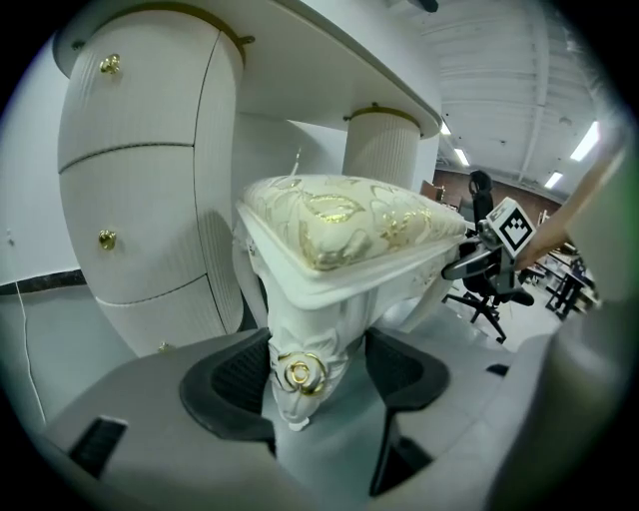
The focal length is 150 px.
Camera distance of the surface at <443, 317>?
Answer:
58.0 cm
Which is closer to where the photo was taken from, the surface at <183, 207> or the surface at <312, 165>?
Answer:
the surface at <183, 207>
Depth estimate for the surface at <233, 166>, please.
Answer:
45.8 cm
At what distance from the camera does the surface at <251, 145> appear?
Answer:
45.5 cm
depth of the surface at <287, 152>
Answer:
53.5 cm
